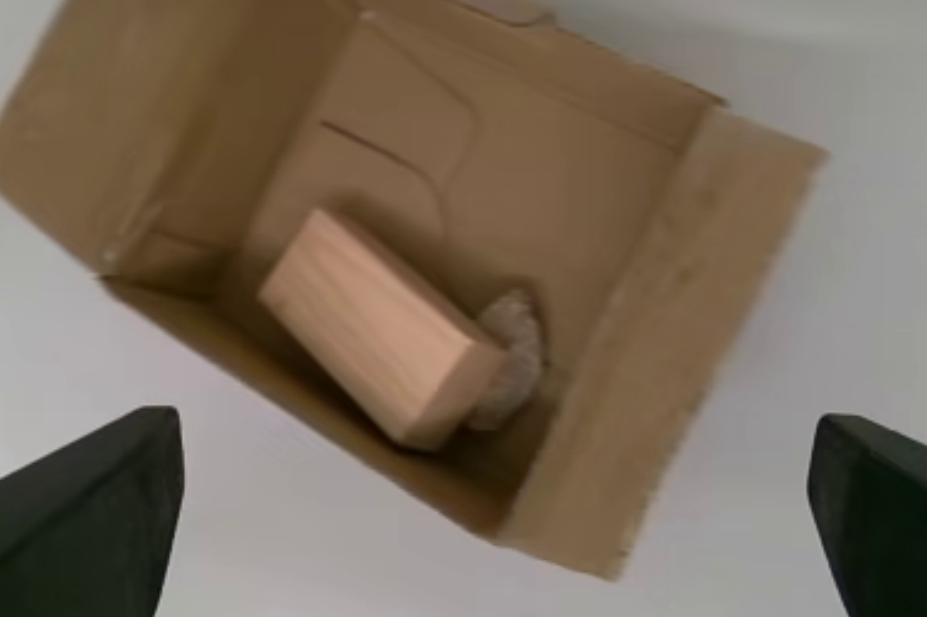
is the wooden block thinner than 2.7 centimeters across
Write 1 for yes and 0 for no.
0
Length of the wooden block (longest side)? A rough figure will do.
13 centimeters.
